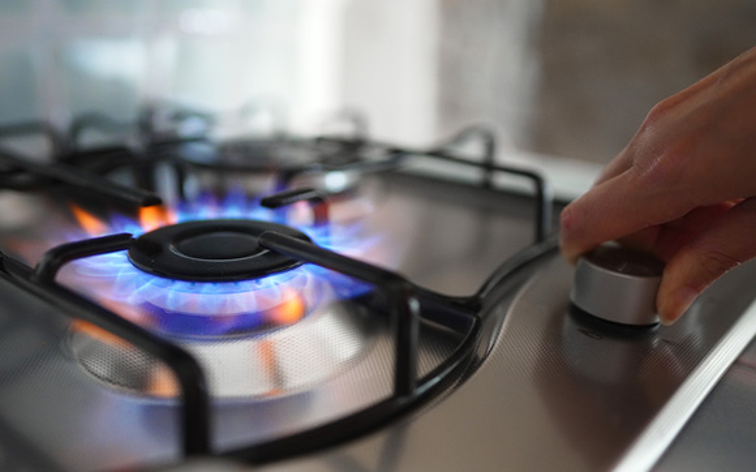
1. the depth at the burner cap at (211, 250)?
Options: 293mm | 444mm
444mm
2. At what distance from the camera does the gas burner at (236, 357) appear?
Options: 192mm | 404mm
404mm
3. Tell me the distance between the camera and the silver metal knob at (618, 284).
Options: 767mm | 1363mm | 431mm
431mm
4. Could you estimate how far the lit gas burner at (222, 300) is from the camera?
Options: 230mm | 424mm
424mm
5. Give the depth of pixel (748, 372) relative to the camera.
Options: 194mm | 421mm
421mm
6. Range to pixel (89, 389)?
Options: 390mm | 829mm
390mm
